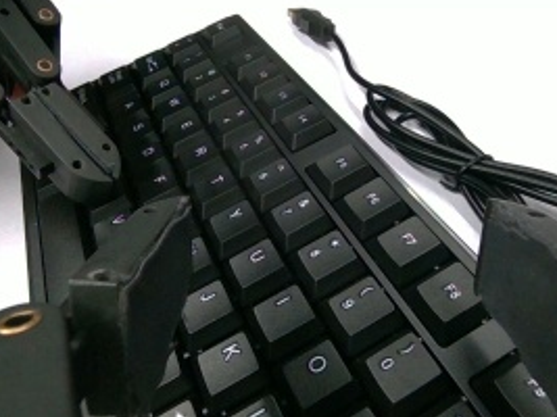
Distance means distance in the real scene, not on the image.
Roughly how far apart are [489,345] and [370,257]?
3.9 centimetres

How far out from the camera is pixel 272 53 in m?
0.214

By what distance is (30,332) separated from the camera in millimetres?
56

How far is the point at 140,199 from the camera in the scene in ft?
0.554

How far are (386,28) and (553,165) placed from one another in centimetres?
12.1

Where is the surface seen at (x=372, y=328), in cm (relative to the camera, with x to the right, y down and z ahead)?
(2.4, 3.1, 11.8)

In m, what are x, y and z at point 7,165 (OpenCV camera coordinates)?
(-0.136, -0.022, 0.230)

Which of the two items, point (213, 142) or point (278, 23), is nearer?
point (213, 142)

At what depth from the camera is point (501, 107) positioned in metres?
0.186

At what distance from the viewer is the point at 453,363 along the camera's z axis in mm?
110

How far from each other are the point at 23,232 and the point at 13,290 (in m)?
0.030

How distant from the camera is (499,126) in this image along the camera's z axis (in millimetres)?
180

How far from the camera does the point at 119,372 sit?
0.060 m

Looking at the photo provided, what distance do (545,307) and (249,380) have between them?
0.073 metres

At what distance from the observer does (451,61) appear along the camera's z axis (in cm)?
21.1

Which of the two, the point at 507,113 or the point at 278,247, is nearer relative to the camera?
the point at 278,247

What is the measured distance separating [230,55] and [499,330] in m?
0.170

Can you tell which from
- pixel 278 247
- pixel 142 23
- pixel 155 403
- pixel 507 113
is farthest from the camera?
pixel 142 23

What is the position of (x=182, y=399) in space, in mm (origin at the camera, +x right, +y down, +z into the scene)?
(-25, 50, 121)

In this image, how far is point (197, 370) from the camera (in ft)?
0.407

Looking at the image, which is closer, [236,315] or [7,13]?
[236,315]

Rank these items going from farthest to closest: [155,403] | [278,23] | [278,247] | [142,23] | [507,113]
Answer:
1. [142,23]
2. [278,23]
3. [507,113]
4. [278,247]
5. [155,403]

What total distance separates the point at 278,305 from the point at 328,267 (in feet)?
0.058
